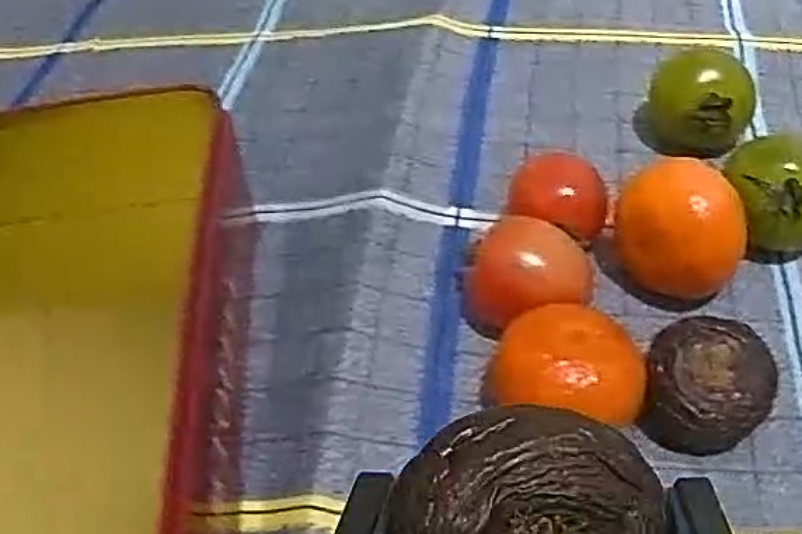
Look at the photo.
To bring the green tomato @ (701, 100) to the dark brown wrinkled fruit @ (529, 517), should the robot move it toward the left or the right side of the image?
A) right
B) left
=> B) left
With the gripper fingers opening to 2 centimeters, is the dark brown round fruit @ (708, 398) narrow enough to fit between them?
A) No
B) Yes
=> A) No
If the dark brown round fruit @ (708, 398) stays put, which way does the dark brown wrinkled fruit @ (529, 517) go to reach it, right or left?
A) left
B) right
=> B) right
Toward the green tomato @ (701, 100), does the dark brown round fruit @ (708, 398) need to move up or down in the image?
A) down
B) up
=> B) up
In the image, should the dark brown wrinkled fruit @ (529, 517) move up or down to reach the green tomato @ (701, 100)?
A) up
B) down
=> A) up
